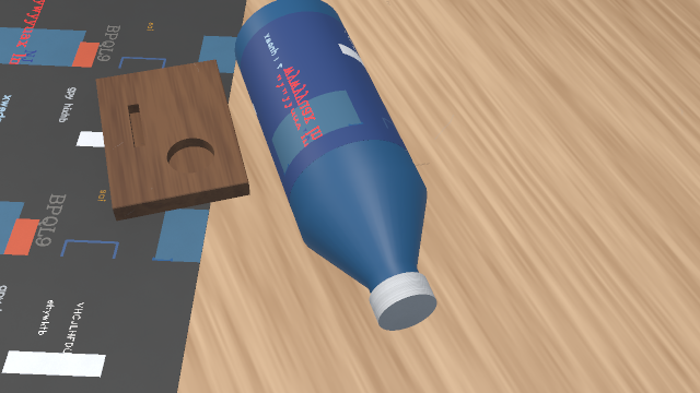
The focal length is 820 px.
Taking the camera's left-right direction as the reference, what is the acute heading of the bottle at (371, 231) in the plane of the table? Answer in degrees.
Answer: 71
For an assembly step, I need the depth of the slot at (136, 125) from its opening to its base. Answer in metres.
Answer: 0.007
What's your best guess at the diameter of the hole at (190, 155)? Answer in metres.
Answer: 0.028
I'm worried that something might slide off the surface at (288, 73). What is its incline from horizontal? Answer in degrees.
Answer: 29
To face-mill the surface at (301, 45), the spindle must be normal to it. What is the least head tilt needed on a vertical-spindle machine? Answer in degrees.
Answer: 7
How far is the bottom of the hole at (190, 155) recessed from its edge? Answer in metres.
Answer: 0.007
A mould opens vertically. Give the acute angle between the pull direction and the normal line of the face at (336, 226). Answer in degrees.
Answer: 56
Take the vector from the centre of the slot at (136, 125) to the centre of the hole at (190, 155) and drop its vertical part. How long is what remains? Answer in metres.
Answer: 0.043
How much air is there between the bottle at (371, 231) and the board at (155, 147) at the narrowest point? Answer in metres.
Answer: 0.015
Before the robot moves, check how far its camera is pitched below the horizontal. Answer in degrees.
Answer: 51
